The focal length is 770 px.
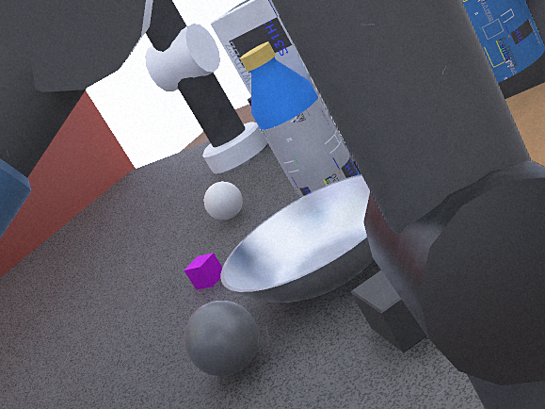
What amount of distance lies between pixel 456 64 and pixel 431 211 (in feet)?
0.145

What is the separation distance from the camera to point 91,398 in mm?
623

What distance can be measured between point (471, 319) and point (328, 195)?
432 mm

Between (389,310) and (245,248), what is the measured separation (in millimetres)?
221

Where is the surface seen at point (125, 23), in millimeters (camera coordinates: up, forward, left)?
(66, 280, 53)

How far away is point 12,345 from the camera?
2.822ft

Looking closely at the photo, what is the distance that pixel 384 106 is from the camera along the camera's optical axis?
0.221m

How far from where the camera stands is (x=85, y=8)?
10.90 inches

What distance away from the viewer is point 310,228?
656 mm

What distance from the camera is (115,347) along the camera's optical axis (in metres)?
0.695

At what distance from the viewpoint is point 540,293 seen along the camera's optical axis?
0.228 metres

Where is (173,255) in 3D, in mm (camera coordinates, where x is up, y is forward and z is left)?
(-56, 844, 108)

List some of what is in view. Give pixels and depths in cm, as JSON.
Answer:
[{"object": "bowl", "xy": [304, 247], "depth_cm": 64.8}, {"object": "ball", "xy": [221, 338], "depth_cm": 50.6}, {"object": "bottle", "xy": [296, 123], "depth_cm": 68.4}, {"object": "block", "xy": [204, 270], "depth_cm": 69.8}]

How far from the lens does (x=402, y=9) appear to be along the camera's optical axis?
21.1 centimetres
